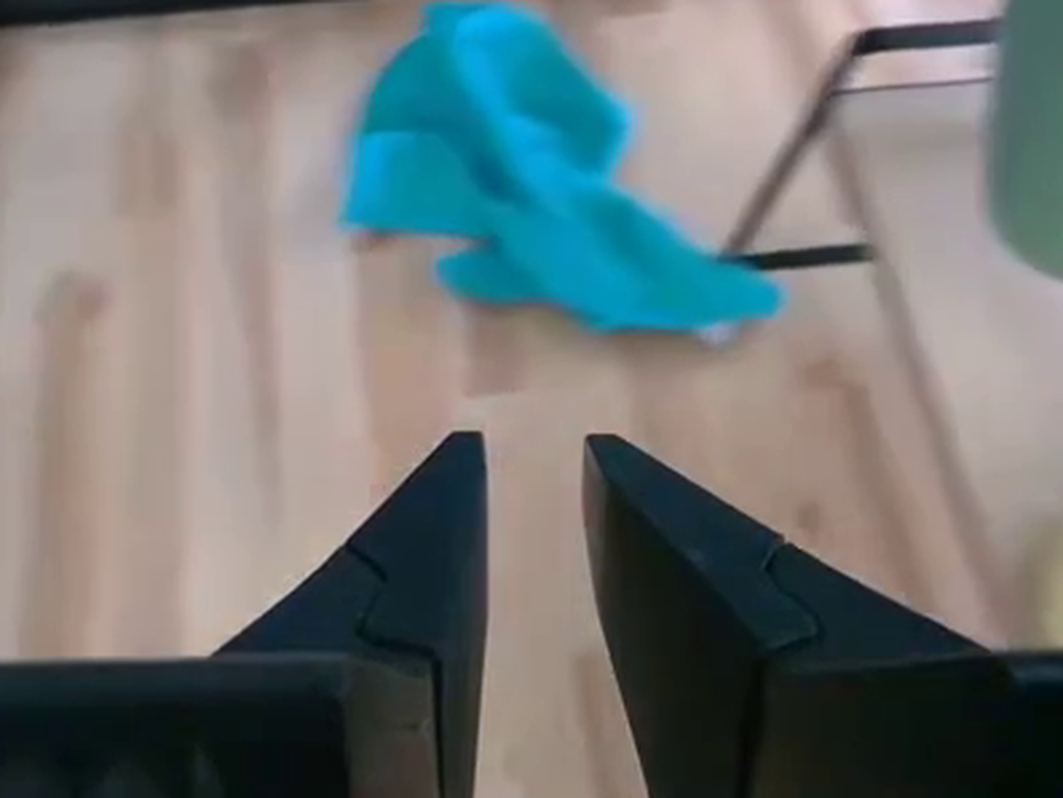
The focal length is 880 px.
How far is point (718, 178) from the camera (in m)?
0.515
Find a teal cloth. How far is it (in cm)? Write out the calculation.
Pixel: (491, 135)
Opposite edges: (381, 81), (751, 318)
Size in pixels = √((751 - 381)² + (318 - 81)²) = 439 px
True size ≈ 24.8 cm
Depth = focal length · true size / size in pixels = 880 · 24.8 / 439 = 49.7 cm
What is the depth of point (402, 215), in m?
0.490
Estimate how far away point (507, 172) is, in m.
0.462
